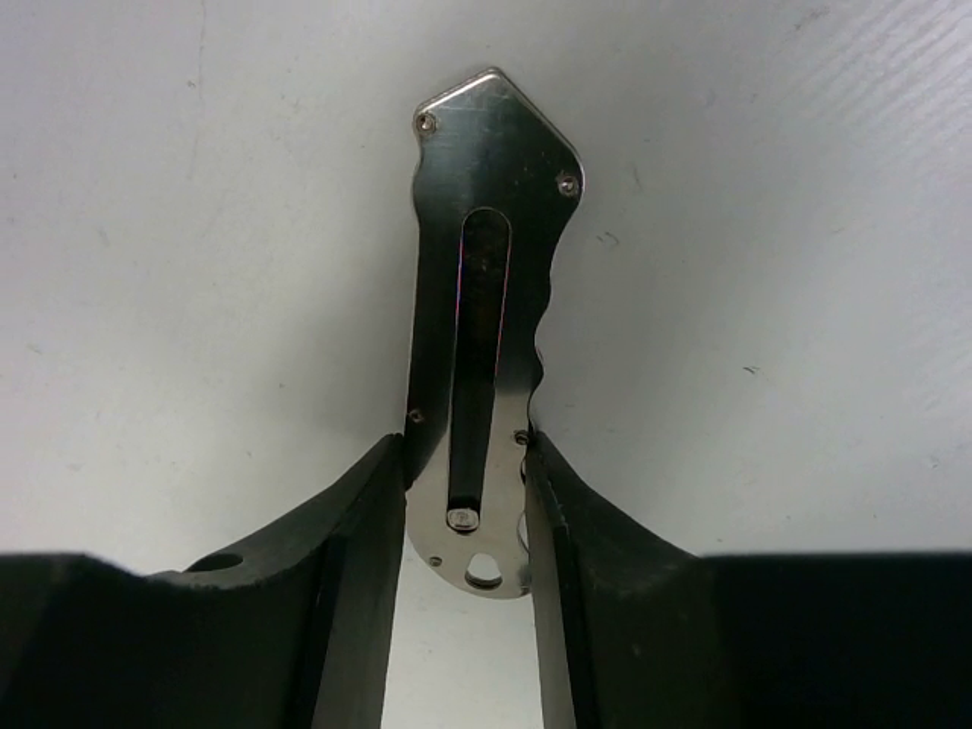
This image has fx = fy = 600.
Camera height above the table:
0.105 m
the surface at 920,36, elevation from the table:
0.000 m
